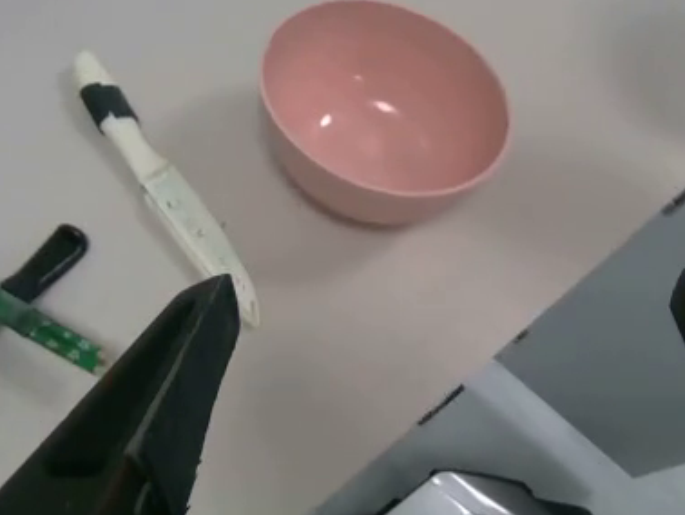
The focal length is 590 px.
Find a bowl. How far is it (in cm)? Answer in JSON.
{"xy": [386, 109], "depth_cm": 39.8}
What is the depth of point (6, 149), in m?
0.327
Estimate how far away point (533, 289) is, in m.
0.394
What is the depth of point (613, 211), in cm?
45.4
